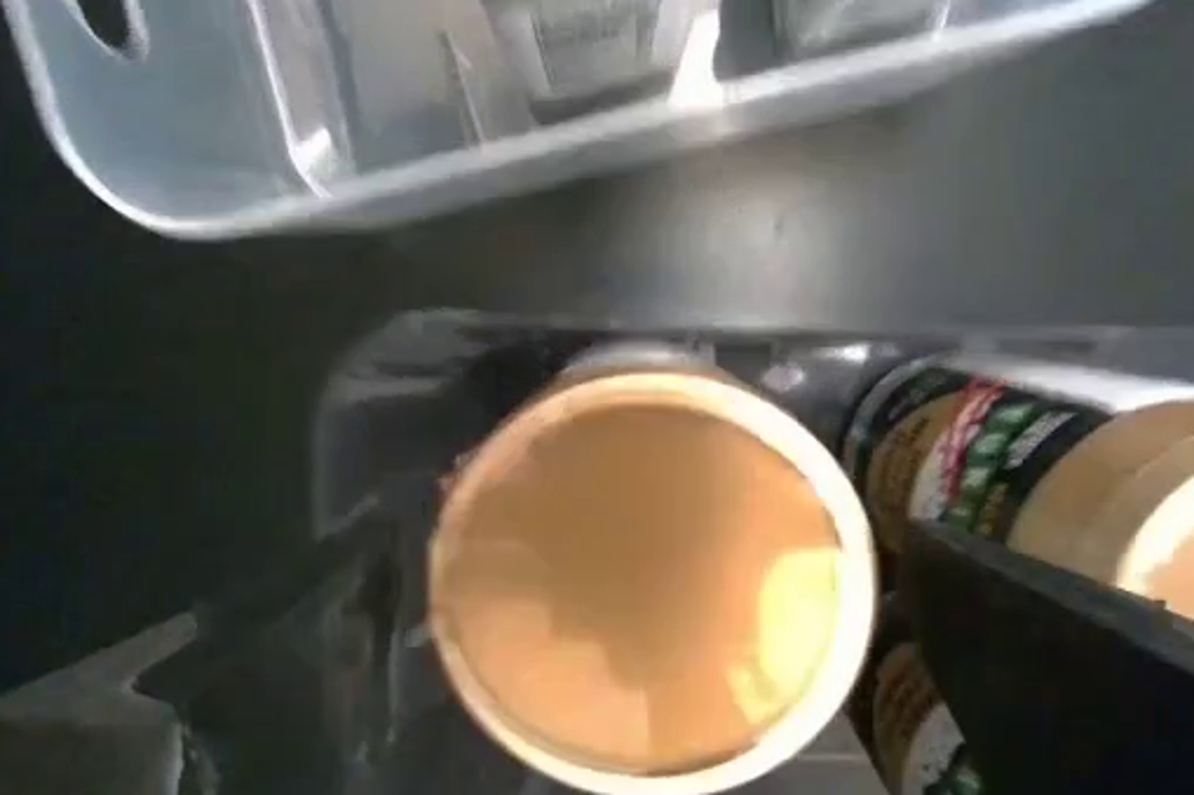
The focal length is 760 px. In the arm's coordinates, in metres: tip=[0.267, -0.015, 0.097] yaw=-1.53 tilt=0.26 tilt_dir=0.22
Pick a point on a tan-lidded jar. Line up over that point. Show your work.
Tan-lidded jar: at (641, 585)
Going straight down, the gripper lands at: (653, 545)
Gap right in the picture ≈ -0.002 m
Gap up in the picture ≈ -0.002 m
Picture right, in the arm's axes = (cos(yaw), sin(yaw)) = (cos(-1.53), sin(-1.53)) = (0.041, -0.999)
Picture up, in the arm's axes = (-sin(yaw), cos(yaw)) = (0.999, 0.041)
Move = gap right × picture right + gap up × picture up = -0.002 × (0.041, -0.999) + (-0.002) × (0.999, 0.041) = (-0.002, 0.002) m
New position = tip + move = (0.267, -0.015) + (-0.002, 0.002) = (0.265, -0.013) m
Length of the move = √((-0.002)² + 0.002²) = 0.003 m
Lined up before moving (within 0.02 m)? 0.003 < 0.02, so yes
